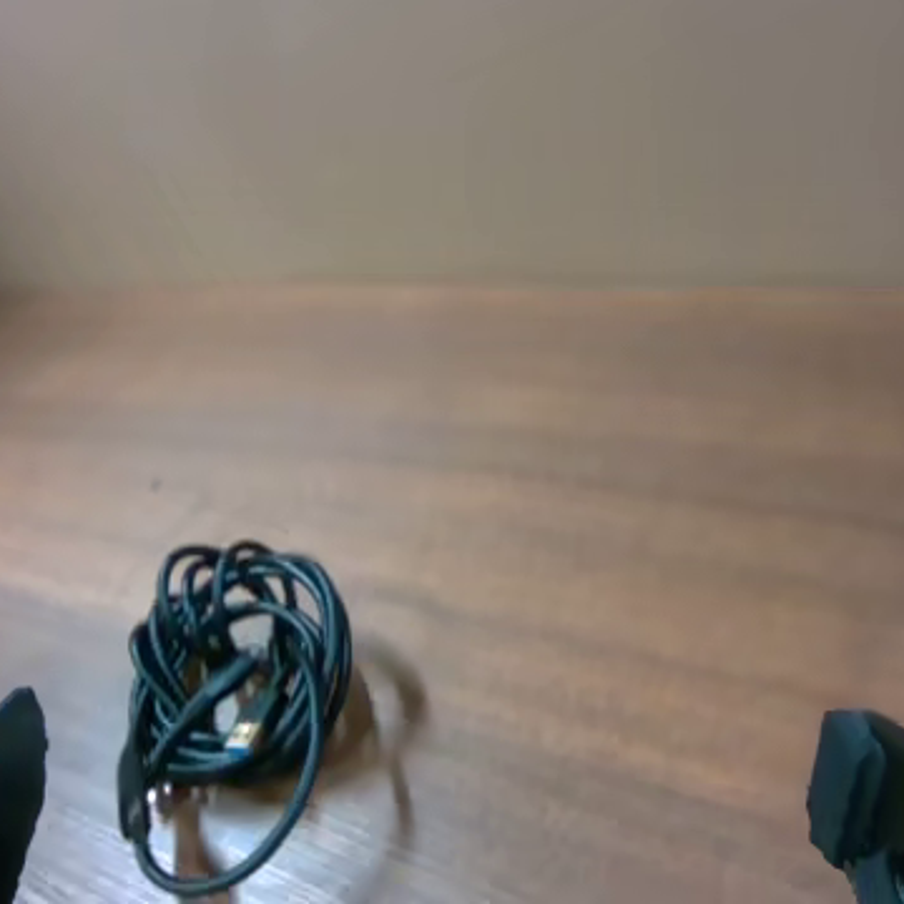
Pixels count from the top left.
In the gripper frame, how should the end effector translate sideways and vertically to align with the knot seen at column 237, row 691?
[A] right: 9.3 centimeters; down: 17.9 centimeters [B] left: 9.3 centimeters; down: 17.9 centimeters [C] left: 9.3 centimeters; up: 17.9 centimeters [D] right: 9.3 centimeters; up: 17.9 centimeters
B
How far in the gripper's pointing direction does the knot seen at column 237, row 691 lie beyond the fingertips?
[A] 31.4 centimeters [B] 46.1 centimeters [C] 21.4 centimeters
C
